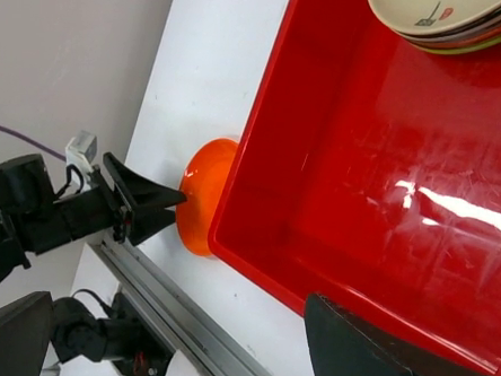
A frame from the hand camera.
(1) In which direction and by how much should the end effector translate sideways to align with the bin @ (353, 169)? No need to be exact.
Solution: It's 6 inches right.
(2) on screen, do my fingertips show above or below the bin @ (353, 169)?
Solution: The fingertips appear below the bin @ (353, 169) in the 2D image.
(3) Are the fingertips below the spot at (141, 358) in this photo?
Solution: No.
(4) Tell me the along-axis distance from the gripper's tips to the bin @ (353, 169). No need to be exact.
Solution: Something like 9 inches.
